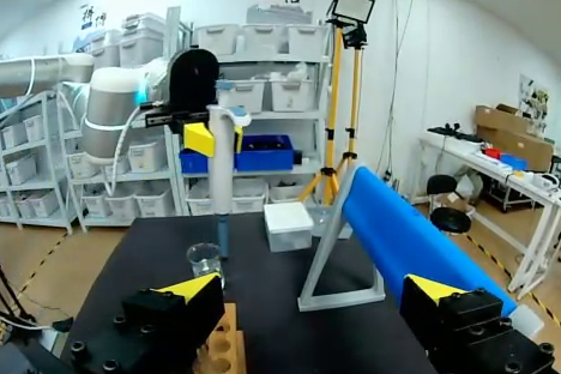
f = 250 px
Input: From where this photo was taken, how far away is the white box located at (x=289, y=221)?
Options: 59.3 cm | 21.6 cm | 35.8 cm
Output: 59.3 cm
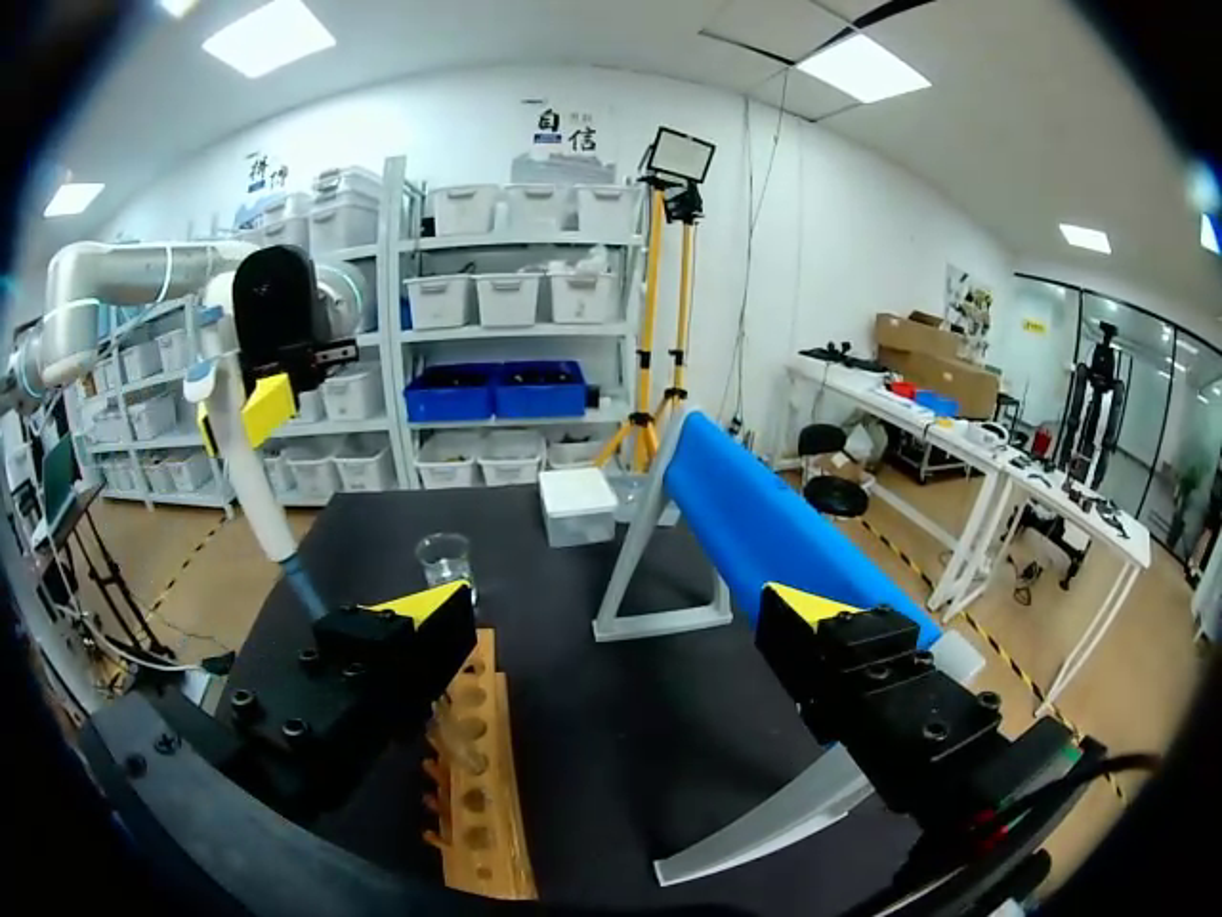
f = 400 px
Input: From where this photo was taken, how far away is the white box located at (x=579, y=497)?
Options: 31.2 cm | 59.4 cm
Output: 59.4 cm
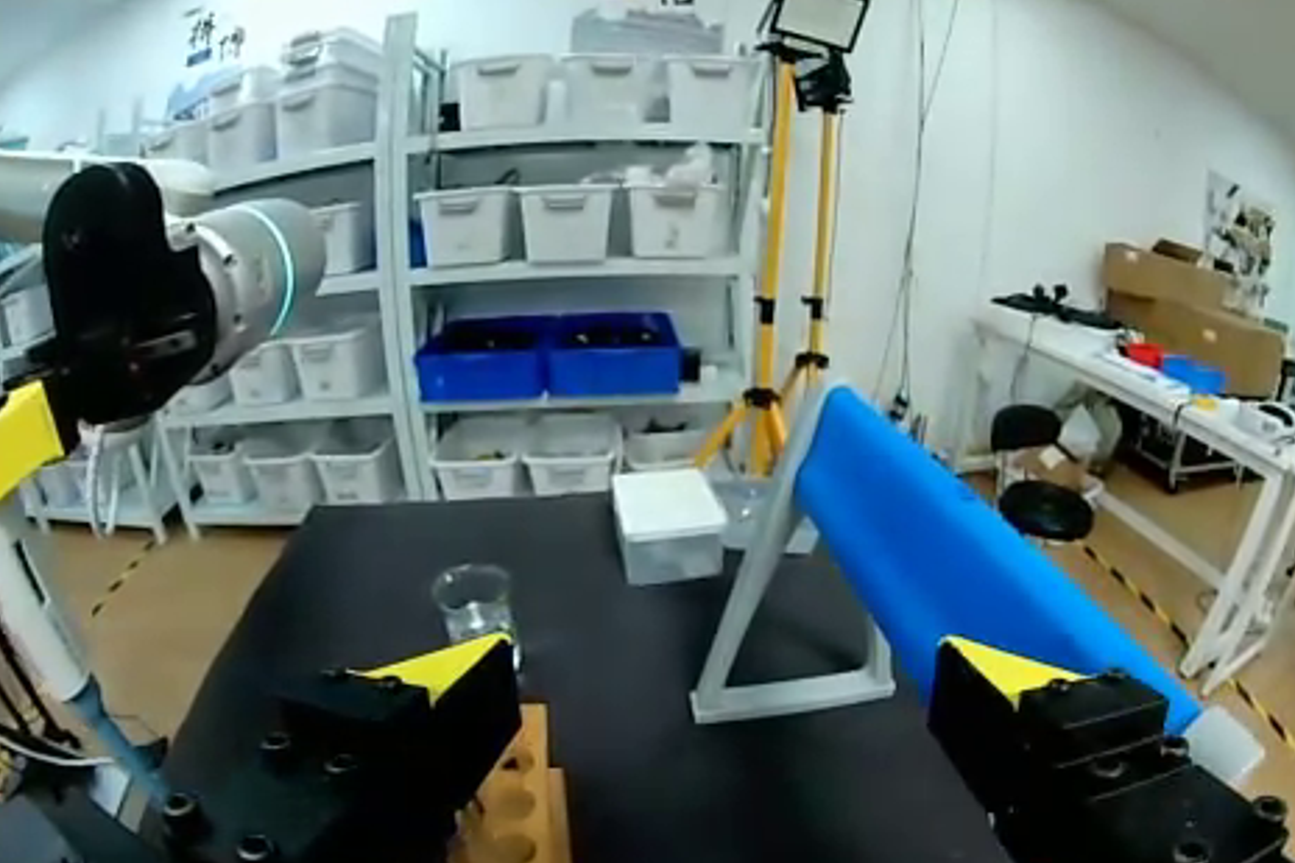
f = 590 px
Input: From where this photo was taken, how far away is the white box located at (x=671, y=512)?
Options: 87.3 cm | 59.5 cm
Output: 59.5 cm
